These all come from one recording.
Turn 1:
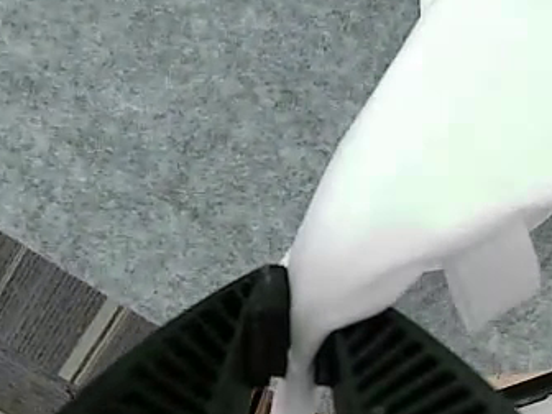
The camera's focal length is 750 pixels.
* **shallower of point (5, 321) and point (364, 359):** point (364, 359)
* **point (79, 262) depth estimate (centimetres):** 27.2
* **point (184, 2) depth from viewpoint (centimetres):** 22.7
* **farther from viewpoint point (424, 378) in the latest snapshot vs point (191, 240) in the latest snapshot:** point (191, 240) in the latest snapshot
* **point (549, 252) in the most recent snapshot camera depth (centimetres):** 24.2
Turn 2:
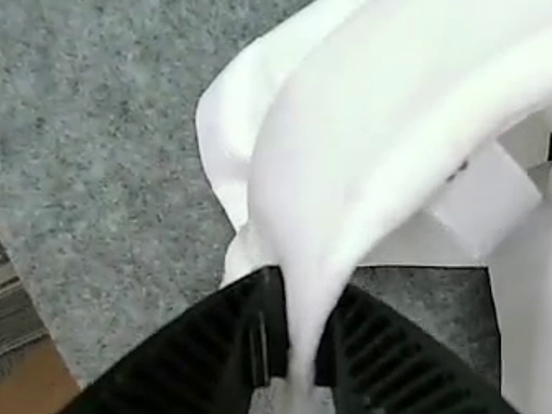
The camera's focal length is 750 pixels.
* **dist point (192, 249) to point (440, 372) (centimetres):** 13.9
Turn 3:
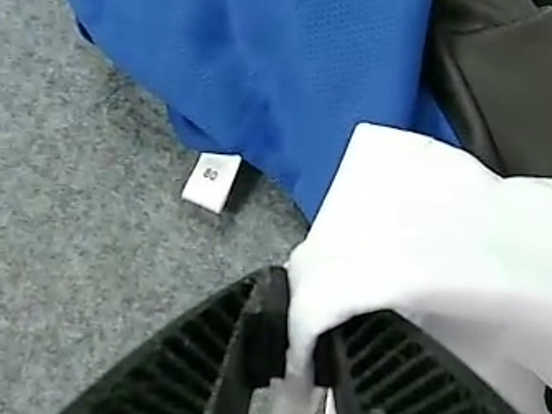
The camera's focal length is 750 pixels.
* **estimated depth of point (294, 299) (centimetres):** 12.8
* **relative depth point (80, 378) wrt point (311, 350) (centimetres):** 10.4
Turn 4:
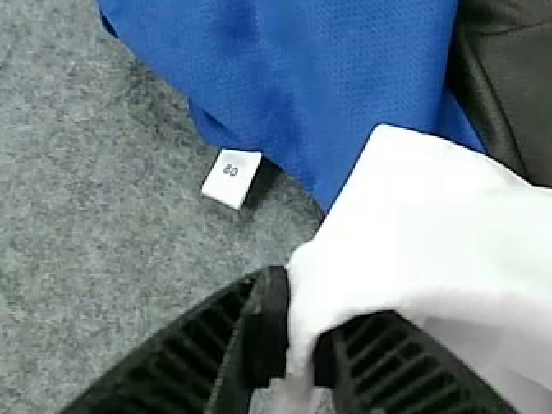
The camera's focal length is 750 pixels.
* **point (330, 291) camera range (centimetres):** 12.6
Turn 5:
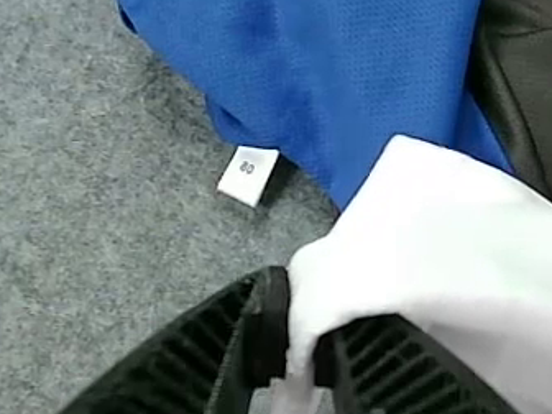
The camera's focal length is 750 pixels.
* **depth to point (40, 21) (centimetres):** 25.5
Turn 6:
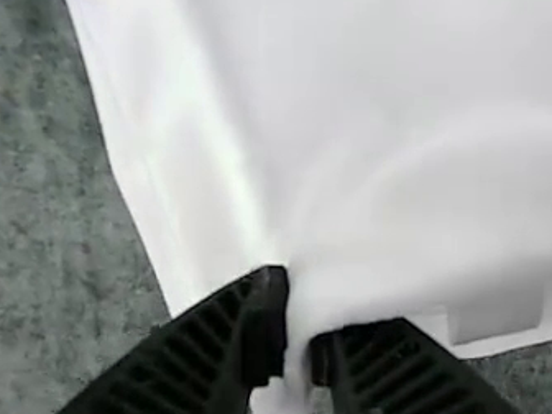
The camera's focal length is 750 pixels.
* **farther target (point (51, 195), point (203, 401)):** point (51, 195)
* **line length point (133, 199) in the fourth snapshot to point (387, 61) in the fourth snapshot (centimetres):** 9.9
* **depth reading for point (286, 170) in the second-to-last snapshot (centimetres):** 22.8
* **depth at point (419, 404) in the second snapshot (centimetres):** 9.7
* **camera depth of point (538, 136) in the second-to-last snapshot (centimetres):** 18.7
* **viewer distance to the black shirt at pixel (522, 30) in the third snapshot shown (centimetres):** 18.8
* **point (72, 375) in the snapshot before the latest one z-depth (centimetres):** 23.0
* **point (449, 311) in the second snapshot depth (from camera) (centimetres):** 22.0
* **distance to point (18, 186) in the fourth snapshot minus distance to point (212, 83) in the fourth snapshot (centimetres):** 5.2
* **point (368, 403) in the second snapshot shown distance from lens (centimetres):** 9.9
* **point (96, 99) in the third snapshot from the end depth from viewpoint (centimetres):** 24.5
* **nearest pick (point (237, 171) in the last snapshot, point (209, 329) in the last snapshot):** point (209, 329) in the last snapshot
